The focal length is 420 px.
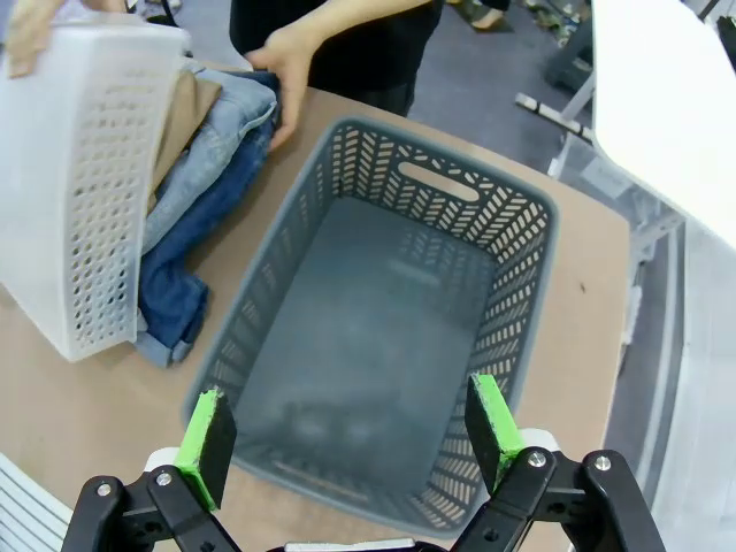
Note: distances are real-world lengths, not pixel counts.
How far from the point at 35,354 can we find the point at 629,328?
172.8 cm

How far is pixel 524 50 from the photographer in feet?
6.193

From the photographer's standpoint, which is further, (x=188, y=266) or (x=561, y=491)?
(x=188, y=266)

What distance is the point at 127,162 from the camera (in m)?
0.249

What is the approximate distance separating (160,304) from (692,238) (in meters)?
2.067

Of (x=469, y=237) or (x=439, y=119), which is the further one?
(x=439, y=119)

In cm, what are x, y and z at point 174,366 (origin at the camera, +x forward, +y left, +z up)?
(38.9, 19.6, -8.0)

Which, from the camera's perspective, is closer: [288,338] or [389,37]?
[288,338]

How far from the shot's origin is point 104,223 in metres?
0.263

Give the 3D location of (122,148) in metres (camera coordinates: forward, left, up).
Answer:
(0.238, 0.165, 0.093)

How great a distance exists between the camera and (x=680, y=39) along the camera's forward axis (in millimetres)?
794

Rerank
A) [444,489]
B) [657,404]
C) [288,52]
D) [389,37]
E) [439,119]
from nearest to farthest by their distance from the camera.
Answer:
[444,489], [288,52], [389,37], [657,404], [439,119]

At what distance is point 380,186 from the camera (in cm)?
43.4

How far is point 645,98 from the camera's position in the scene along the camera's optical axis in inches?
25.26

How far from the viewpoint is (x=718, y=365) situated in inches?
44.30

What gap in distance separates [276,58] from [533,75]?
1875 mm

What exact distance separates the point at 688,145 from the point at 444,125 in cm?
111.1

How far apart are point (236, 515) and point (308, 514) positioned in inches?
2.79

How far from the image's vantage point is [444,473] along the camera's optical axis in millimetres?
345

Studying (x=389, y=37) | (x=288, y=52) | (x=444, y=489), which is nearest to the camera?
(x=444, y=489)

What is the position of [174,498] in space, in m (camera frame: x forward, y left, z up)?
(0.082, 0.045, -0.050)

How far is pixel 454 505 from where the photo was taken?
0.964ft

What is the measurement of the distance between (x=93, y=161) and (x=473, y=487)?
0.350 metres
